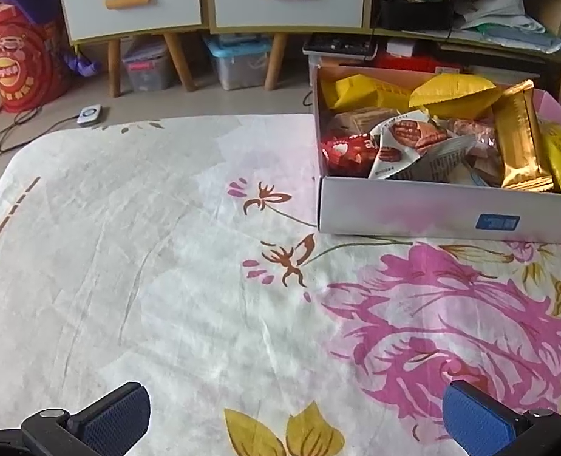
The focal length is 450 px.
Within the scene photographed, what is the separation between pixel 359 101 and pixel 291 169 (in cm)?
8.4

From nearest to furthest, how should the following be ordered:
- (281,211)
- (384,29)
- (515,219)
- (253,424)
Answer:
(253,424) → (515,219) → (281,211) → (384,29)

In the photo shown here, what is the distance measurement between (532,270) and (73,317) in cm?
31.0

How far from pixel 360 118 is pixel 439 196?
9.2cm

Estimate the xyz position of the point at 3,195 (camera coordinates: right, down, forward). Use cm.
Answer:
(-25.6, -3.6, 36.4)

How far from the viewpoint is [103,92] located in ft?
4.111

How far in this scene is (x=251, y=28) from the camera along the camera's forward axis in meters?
1.064

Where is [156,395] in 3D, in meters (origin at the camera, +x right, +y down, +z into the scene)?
(-0.067, 0.088, 0.225)

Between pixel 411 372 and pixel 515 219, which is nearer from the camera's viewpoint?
pixel 411 372

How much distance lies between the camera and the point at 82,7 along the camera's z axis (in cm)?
99.9

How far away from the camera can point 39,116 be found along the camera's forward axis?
1188 millimetres

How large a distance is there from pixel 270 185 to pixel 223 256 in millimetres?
82

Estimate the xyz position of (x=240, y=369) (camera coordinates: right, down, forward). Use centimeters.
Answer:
(-2.2, 7.6, 23.7)

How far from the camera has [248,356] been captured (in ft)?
0.799

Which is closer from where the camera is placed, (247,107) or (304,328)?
(304,328)

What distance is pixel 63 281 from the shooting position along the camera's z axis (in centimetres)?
28.8

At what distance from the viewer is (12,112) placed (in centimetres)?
123.4

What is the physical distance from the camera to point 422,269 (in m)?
0.285

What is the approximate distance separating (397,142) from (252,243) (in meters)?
0.119

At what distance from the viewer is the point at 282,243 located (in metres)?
0.308

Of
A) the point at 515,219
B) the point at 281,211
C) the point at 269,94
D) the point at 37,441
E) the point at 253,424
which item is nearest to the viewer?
the point at 37,441

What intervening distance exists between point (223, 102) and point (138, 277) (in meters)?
0.951
